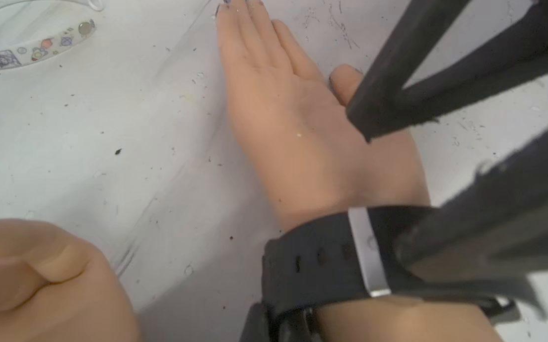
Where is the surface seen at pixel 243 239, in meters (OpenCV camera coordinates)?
(-0.014, 0.029, 0.160)

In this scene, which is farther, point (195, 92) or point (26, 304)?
point (195, 92)

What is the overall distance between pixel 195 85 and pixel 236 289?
0.377 feet

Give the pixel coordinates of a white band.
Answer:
(14, 35)

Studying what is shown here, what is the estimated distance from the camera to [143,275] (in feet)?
0.50

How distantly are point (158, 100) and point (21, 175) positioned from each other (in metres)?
0.08

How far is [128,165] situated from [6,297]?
0.08 m

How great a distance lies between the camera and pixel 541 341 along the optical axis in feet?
0.46

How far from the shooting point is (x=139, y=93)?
0.20 metres

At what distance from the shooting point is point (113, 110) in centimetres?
19.5

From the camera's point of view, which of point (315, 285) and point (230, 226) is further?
point (230, 226)

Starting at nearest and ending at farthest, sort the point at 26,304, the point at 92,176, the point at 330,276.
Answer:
the point at 330,276 < the point at 26,304 < the point at 92,176

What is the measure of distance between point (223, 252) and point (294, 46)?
11.9cm

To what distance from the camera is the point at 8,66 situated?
0.687 ft

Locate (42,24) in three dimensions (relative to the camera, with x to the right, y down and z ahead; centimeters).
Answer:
(-16.5, -9.8, 23.0)

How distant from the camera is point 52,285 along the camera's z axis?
0.393ft

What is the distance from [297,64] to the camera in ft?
0.63

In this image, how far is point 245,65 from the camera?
6.84 inches
